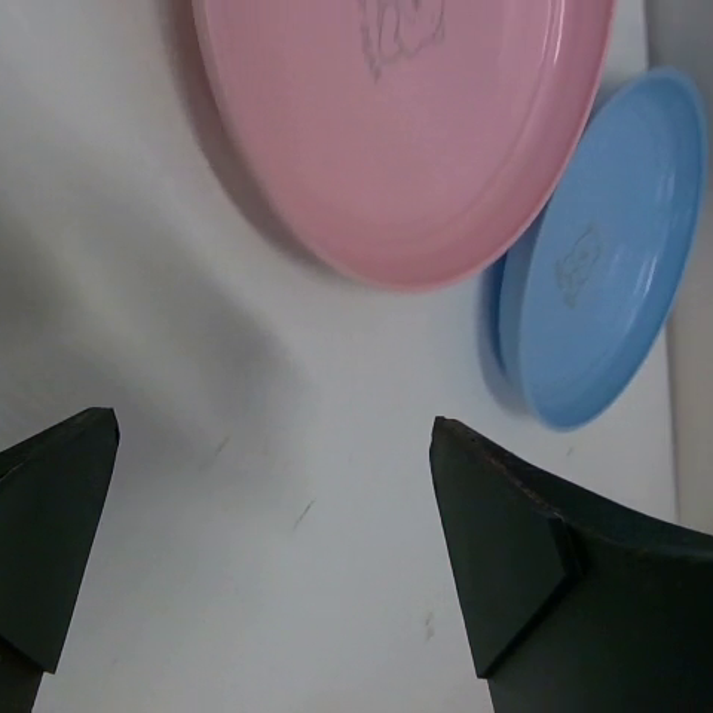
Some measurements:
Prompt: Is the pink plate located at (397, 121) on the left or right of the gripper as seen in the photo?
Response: right

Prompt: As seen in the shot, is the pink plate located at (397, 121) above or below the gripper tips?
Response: above

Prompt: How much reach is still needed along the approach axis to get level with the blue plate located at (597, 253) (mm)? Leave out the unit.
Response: 200

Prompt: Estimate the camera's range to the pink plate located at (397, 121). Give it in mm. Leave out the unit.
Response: 220

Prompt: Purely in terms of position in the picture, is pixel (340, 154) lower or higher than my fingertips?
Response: higher

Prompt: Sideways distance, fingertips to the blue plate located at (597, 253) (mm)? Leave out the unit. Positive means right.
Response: 193

